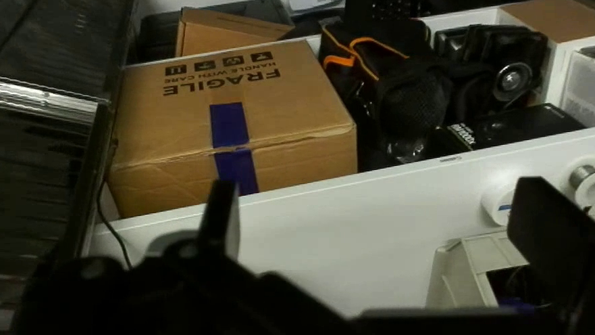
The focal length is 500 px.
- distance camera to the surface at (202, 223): 5.1 inches
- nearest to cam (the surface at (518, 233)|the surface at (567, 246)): the surface at (567, 246)
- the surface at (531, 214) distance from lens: 5.8 inches
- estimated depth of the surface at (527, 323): 3.6 inches
